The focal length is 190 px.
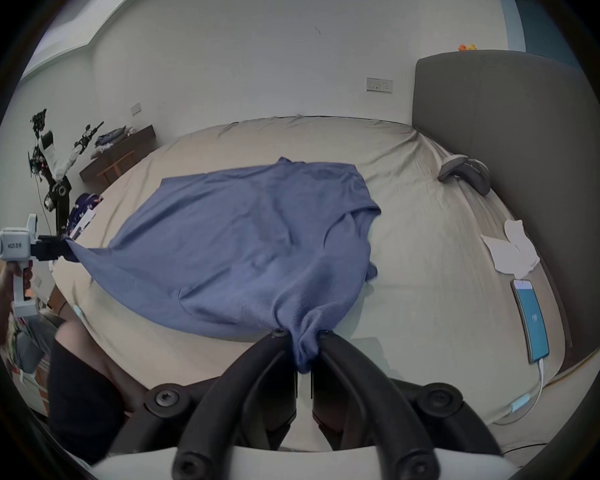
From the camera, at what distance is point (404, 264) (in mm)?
246

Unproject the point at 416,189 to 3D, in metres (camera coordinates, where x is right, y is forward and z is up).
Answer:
(0.275, 0.383, 0.120)

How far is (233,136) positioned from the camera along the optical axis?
2.879 feet

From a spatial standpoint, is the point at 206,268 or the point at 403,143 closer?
the point at 206,268

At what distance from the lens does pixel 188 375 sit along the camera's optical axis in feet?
0.56

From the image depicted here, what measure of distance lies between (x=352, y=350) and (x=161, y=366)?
10.39 inches

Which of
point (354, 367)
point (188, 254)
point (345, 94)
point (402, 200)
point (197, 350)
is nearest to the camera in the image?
point (354, 367)

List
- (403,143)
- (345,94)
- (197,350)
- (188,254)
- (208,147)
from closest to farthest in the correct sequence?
(197,350), (188,254), (403,143), (208,147), (345,94)

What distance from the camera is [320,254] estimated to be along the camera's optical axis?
26.7 centimetres

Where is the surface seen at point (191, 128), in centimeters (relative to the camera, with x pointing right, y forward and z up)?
(-92.7, 125.7, 95.1)

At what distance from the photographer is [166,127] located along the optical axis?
4.102 feet

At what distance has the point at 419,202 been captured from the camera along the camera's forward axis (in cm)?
34.6

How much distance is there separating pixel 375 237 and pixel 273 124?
1.02 m

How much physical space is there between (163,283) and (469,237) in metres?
0.55

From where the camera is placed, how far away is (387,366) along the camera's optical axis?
16.0cm

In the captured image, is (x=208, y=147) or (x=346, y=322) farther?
(x=208, y=147)

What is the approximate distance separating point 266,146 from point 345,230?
21.75 inches

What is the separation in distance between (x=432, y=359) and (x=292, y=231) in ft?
0.90

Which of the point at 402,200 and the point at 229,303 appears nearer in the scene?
the point at 229,303

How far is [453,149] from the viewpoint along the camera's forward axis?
0.56 m

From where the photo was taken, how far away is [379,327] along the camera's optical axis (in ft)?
0.63

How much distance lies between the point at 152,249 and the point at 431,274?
50.8 centimetres

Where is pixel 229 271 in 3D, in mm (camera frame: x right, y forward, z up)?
(-103, 261, -46)
